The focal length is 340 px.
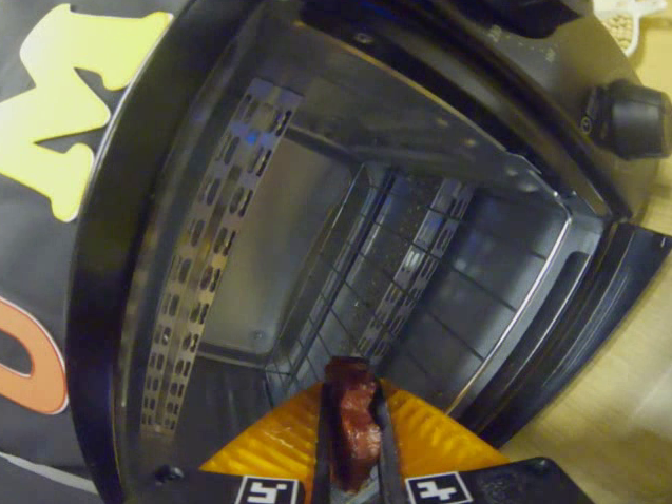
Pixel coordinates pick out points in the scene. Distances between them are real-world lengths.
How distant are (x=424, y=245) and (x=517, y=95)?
0.13m

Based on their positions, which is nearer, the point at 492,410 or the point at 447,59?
the point at 447,59

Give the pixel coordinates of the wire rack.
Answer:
(394,278)

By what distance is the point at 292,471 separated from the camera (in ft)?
0.24

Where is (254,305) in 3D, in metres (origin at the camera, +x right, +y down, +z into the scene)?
(-0.074, 0.055, 0.300)

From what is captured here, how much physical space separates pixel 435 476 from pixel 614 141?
123 mm

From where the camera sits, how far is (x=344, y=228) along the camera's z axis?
0.27m

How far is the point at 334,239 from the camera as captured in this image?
0.27 m

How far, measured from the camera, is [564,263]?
11.5 cm

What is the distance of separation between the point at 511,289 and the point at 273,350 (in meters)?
0.23

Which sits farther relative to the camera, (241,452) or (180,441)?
(180,441)

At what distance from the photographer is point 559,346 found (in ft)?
0.36

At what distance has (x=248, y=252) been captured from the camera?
11.13 inches

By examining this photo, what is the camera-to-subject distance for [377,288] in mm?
207

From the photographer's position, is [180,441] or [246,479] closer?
[246,479]

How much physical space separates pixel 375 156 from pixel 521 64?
0.17 metres

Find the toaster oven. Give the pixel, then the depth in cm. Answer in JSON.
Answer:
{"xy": [341, 183], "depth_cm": 28.1}

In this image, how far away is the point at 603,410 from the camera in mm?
98

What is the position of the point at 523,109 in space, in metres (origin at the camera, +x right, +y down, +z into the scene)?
(0.050, -0.045, 0.074)
